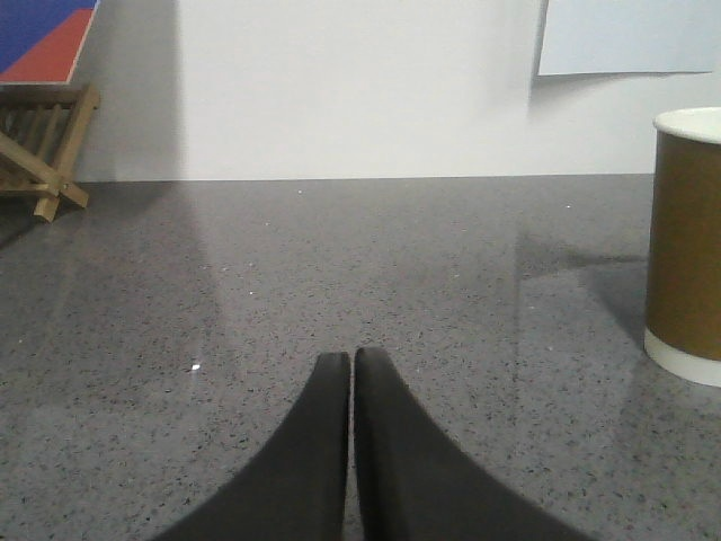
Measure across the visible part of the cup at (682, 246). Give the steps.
Real span ≈ 14.2 cm
Endpoints: (682, 109), (682, 378)
Apparent span = 378 − 109 = 269 px
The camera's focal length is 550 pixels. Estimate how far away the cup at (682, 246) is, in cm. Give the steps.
Distance from the camera = focal length × real span / apparent span = 550 × 14.2 / 269 = 29.0 cm
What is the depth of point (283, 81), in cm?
64.4
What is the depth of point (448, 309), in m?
0.363
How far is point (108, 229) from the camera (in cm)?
53.5
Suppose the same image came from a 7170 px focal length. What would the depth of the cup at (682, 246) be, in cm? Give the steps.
Distance from the camera = focal length × real span / apparent span = 7170 × 14.2 / 269 = 378.5 cm
